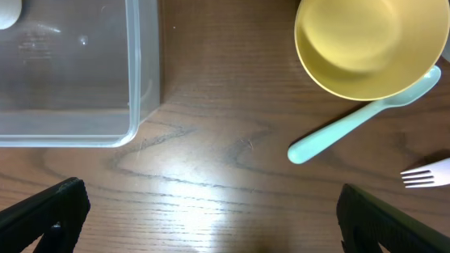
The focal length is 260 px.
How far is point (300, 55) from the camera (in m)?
0.233
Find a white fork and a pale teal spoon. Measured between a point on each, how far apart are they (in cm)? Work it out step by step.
White fork: at (437, 174), depth: about 25.8 cm
Pale teal spoon: at (356, 120), depth: about 26.2 cm
Gap in the image plane: about 9.5 cm
Depth gap = 26.2 - 25.8 = 0.4 cm
Total distance = sqrt(gap in the image plane^2 + depth gap^2) = sqrt(9.5^2 + 0.4^2) = 9.5 cm
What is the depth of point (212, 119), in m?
0.284
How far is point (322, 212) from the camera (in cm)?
28.4
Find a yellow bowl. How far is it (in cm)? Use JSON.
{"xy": [371, 27], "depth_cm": 25.1}
